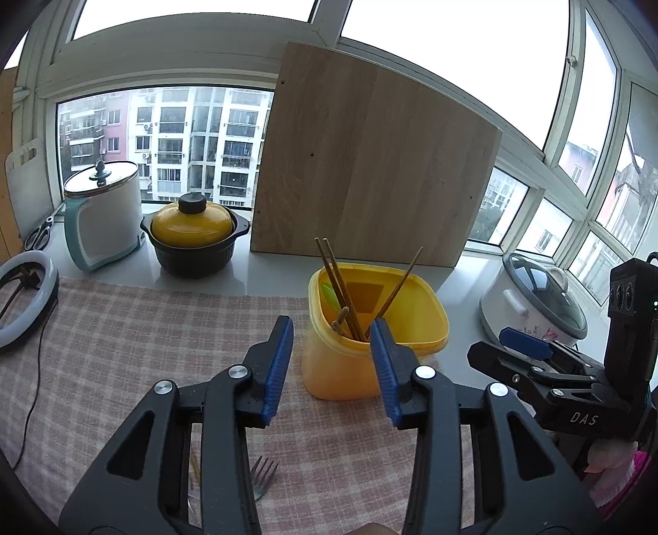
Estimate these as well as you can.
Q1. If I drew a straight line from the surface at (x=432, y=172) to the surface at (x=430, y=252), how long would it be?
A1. 0.209m.

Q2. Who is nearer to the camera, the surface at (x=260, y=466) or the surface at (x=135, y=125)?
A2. The surface at (x=260, y=466).

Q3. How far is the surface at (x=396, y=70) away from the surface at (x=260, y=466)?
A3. 0.642m.

